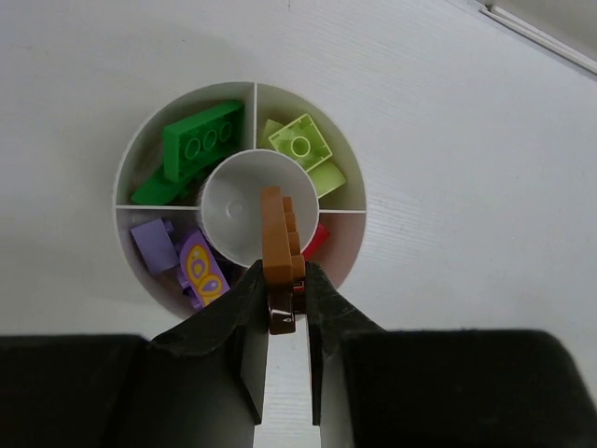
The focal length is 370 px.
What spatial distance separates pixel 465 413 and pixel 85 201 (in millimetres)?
293

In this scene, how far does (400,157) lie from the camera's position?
0.35 meters

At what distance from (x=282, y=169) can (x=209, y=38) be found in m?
0.16

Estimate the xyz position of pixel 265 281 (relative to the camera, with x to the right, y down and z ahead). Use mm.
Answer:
(-12, 18, 123)

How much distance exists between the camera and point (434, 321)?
1.211ft

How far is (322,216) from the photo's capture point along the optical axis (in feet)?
0.86

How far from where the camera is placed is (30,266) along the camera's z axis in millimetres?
255

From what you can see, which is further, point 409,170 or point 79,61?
point 409,170

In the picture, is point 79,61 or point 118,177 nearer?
point 118,177

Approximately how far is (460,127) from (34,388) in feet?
1.32

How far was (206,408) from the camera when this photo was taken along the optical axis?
57 mm

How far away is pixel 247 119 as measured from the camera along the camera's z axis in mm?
221

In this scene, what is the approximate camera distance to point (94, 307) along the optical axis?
26.9 cm

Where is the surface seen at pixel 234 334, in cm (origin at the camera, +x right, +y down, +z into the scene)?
(-1.4, 2.2, 7.6)

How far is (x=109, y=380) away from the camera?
3.1 cm

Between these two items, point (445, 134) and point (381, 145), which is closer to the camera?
point (381, 145)

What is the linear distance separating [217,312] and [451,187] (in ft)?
1.10

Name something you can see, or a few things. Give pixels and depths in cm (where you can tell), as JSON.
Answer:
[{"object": "held orange brick", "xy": [277, 233], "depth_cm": 13.9}, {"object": "red brick", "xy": [317, 239]}]
